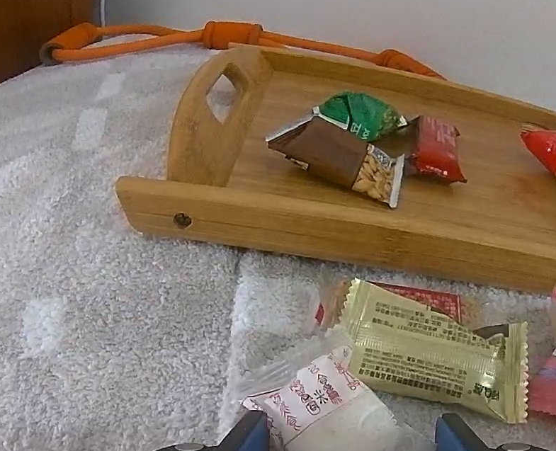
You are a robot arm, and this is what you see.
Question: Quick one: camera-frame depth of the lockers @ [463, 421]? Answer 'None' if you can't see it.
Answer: None

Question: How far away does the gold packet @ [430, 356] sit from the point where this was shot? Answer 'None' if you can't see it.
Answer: Around 18 centimetres.

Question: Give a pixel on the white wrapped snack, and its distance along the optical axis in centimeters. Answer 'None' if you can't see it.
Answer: [342, 437], 14 centimetres

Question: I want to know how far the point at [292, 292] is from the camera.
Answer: Around 22 centimetres.

